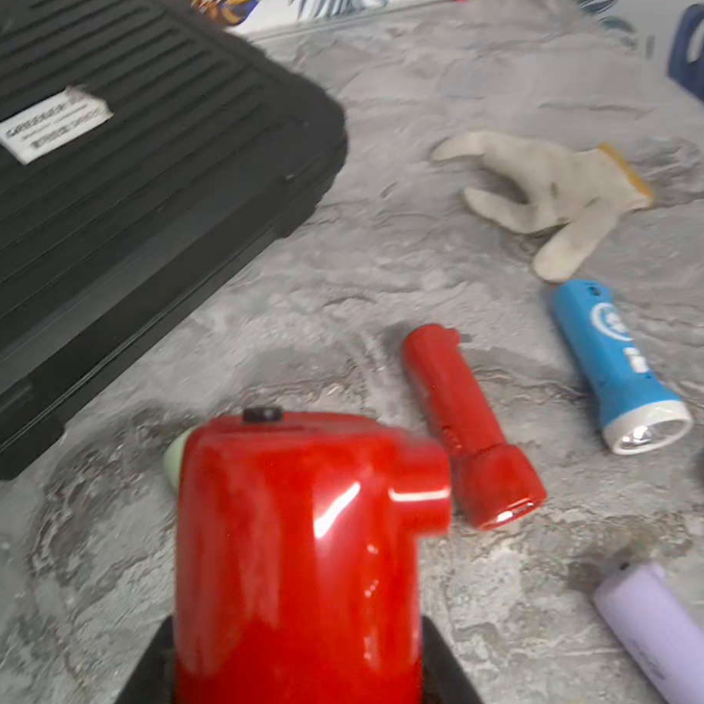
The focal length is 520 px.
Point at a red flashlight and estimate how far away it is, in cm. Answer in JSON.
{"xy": [496, 484], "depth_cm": 28.3}
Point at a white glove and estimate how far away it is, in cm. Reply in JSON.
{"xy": [584, 188], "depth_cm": 44.1}
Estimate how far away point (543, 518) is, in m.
0.319
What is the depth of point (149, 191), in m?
0.305
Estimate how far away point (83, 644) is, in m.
0.259
